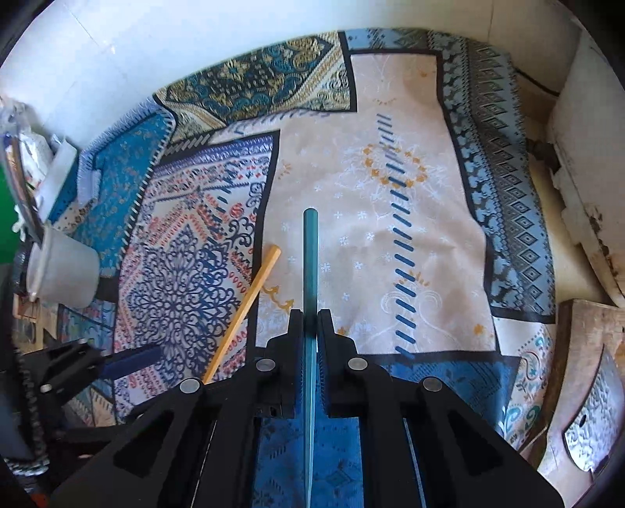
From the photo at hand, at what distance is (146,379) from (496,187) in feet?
1.163

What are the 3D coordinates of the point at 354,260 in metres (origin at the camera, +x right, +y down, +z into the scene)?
(0.033, 0.002, 0.159)

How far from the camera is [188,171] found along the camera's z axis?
0.225m

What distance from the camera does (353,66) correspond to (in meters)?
0.185

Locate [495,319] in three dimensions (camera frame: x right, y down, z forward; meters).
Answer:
(0.129, 0.041, 0.122)

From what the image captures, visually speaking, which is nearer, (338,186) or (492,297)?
(492,297)

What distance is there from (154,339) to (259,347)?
0.107 m

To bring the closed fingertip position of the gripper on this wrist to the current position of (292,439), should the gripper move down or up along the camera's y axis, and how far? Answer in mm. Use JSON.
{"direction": "down", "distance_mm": 87}

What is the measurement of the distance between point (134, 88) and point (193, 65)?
0.110 m

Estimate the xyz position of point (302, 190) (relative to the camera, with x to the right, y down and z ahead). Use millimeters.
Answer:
(-3, -53, 182)

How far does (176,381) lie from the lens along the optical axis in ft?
0.528

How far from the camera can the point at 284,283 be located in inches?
6.51

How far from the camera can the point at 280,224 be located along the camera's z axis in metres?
0.177

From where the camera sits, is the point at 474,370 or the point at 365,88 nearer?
the point at 474,370

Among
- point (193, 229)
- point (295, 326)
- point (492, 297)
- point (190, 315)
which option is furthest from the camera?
point (193, 229)

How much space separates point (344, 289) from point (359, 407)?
9.7 cm

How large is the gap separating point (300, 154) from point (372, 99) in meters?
0.105

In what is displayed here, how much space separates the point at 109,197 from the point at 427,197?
39.9cm

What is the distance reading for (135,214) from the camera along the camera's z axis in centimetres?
23.2

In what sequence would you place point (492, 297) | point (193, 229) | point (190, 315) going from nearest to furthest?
point (492, 297) → point (190, 315) → point (193, 229)

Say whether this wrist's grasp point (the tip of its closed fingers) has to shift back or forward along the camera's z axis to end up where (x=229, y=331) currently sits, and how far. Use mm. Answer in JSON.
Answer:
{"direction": "forward", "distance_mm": 28}

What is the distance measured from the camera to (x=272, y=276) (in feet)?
0.553

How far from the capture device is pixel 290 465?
124 millimetres

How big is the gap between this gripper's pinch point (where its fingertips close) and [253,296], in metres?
0.051

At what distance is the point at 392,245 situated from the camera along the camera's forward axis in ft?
0.513

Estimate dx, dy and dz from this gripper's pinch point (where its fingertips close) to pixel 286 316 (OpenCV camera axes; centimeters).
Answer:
(-1.4, 0.3, 2.9)

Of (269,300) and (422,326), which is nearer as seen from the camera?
(422,326)
